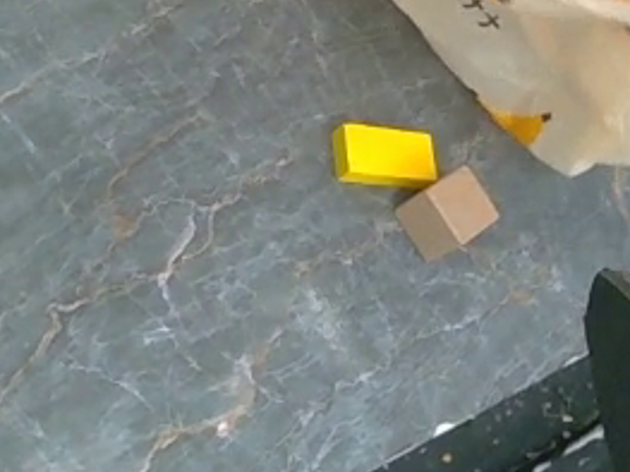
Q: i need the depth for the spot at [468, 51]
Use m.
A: 0.500
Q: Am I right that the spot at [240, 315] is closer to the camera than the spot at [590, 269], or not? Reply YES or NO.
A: YES
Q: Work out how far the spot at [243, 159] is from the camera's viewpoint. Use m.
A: 0.468
